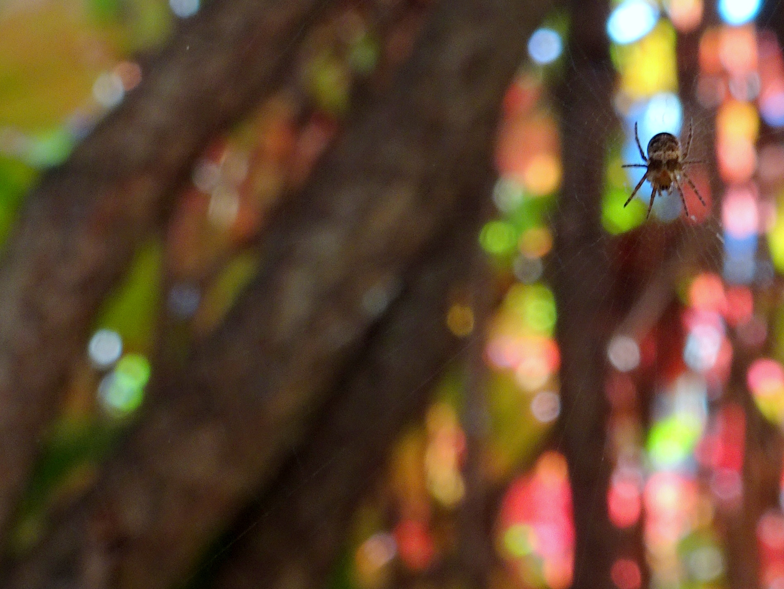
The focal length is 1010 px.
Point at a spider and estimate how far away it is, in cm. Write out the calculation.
Pixel: (664, 167)
Opposite edges: (650, 215), (663, 133)
Apparent span = sqrt((663 - 650)**2 + (215 - 133)**2) = 83 px
Real span ~ 1.5 cm
Distance from the camera = focal length * real span / apparent span = 1010 * 1.5 / 83 = 18.3 cm
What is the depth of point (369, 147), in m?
0.176
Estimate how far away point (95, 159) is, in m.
0.167
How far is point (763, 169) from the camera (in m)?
0.186
